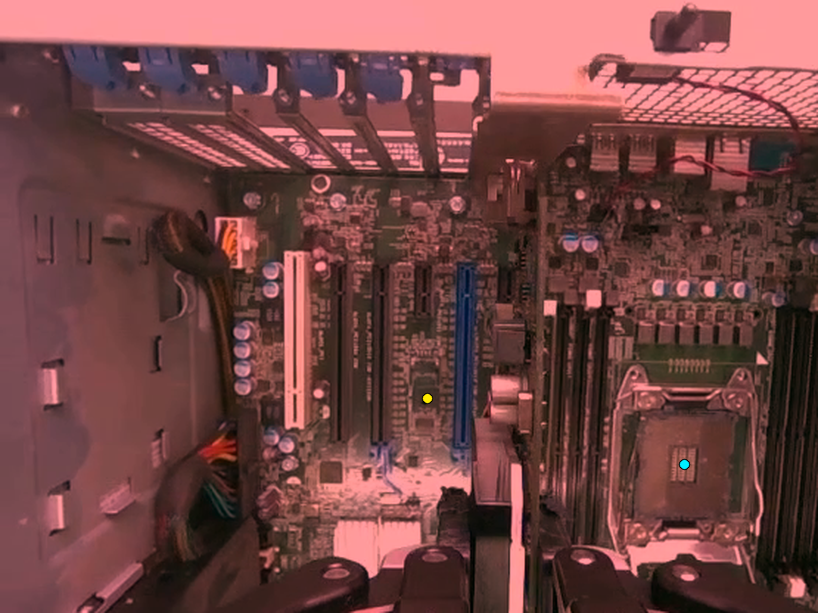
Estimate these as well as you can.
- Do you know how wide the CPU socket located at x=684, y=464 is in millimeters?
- Around 77 mm.
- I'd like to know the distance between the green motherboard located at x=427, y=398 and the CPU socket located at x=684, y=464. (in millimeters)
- Around 138 mm.
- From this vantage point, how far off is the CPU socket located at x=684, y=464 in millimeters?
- Around 301 mm.
